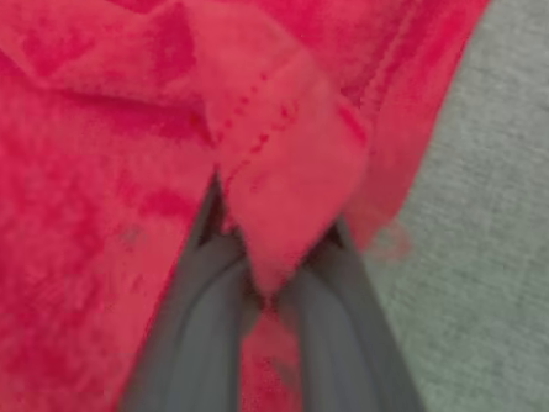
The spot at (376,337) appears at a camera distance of 70 mm.
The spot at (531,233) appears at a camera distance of 127 mm.
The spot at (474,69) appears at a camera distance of 130 mm.
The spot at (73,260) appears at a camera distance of 126 mm.
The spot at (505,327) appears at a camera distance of 125 mm.
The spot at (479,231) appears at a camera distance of 127 mm.
